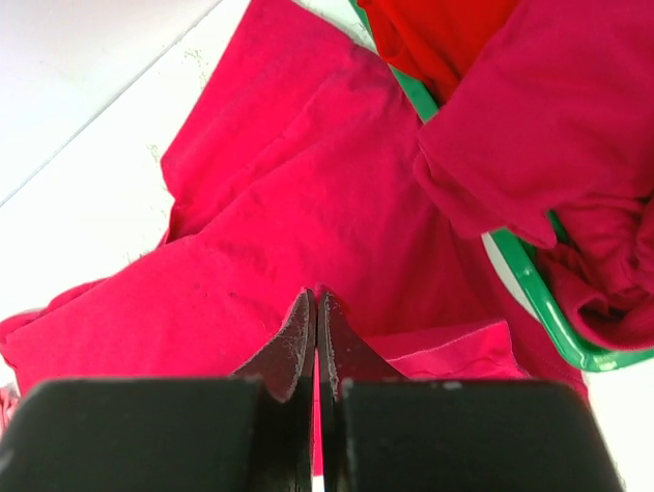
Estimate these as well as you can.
camera-to-point (x=436, y=182) distance: 0.172 m
camera-to-point (x=542, y=298) distance: 0.218 m
camera-to-point (x=312, y=345) distance: 0.098 m
camera-to-point (x=367, y=22) distance: 0.254 m
camera-to-point (x=130, y=81) distance: 0.437 m
